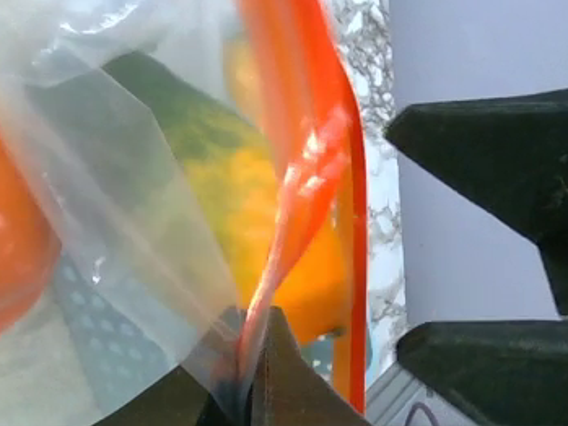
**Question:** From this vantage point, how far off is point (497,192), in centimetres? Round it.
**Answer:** The camera is 22 cm from point (497,192).

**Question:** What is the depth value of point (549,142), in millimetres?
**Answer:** Approximately 207 mm.

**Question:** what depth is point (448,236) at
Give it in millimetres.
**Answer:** It's 795 mm away.

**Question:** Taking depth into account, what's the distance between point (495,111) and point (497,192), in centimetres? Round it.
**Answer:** approx 3 cm

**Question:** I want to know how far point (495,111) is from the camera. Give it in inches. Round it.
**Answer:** Maybe 8 in.

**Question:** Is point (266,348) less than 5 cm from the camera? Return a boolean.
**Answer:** false

